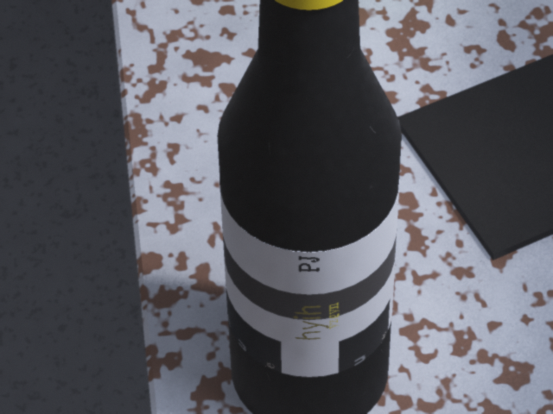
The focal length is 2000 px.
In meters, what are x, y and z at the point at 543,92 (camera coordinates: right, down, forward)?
(0.111, -0.048, 0.836)

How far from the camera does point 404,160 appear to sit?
82.0 cm

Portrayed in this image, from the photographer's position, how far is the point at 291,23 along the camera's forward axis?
588 millimetres

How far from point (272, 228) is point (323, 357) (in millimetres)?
74

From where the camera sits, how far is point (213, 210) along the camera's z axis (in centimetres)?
80.6

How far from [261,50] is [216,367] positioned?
0.187m

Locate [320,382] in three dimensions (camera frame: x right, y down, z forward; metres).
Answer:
(0.016, 0.063, 0.714)

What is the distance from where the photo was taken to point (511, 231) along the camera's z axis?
0.792 meters

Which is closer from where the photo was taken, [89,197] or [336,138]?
[336,138]

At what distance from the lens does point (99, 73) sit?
6.690ft

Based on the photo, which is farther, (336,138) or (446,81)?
(446,81)

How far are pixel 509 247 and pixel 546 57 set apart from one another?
10.2cm

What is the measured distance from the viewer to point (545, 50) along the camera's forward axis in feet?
2.808

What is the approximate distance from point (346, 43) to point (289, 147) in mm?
41

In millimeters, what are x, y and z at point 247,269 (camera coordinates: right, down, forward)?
(-10, 21, 673)

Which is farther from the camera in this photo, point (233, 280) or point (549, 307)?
point (549, 307)

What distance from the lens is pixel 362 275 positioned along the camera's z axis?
2.200ft

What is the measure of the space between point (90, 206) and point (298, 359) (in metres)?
1.249

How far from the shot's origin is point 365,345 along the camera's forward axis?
0.707 metres

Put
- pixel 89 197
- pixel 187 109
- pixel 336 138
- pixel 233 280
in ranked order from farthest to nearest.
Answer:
pixel 89 197 > pixel 187 109 > pixel 233 280 > pixel 336 138

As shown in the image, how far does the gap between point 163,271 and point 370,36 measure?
0.491 ft

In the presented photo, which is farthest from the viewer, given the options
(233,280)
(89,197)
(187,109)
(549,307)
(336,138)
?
(89,197)

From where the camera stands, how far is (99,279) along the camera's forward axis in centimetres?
188.3
